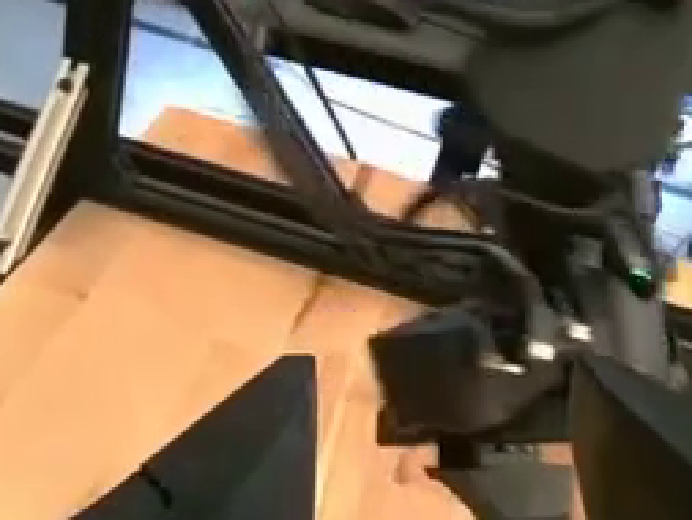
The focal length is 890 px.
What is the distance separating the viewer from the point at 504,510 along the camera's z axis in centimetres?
32.3

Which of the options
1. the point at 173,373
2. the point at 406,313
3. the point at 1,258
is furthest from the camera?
the point at 406,313

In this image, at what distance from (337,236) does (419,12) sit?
0.42m

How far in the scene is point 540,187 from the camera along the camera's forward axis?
0.999 feet

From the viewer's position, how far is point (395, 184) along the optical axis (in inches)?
31.19

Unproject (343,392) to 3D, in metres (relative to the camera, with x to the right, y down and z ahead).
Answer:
(-0.001, 0.083, 0.561)

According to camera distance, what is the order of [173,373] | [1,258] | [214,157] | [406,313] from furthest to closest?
[214,157] > [406,313] > [1,258] > [173,373]

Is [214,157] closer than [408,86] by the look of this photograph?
Yes

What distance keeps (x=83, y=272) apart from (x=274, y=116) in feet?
0.55

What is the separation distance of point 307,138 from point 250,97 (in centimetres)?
5.2

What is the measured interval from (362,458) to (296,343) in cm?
10.2

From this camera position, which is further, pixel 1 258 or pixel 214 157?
pixel 214 157

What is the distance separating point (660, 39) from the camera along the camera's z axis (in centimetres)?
25.4

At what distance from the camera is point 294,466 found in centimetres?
8.8

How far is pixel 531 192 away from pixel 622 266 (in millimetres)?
40

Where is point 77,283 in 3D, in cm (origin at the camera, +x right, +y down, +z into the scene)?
(-17.6, 1.5, 58.9)

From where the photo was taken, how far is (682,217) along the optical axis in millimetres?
2828

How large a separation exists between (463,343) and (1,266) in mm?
411

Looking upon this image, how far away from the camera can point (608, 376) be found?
0.10m

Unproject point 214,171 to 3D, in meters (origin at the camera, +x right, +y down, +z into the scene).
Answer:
(-0.104, -0.072, 0.711)

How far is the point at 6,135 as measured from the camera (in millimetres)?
684

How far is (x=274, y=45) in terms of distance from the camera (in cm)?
90.4
